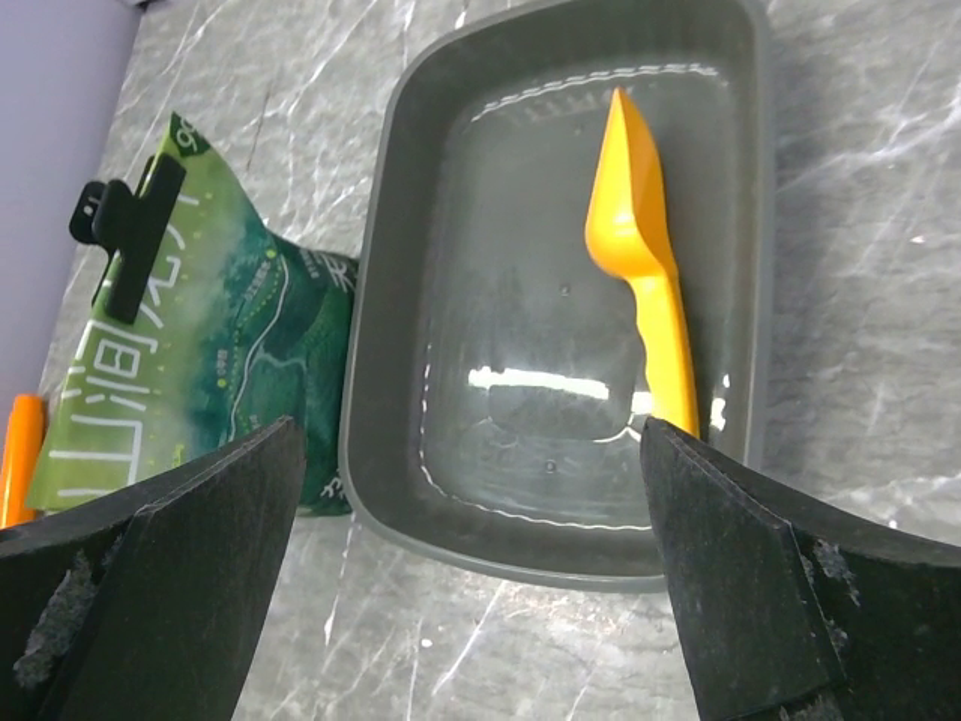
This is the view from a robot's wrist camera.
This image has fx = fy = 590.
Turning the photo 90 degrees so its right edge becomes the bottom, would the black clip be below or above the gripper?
above
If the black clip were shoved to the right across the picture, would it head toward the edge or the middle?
the middle
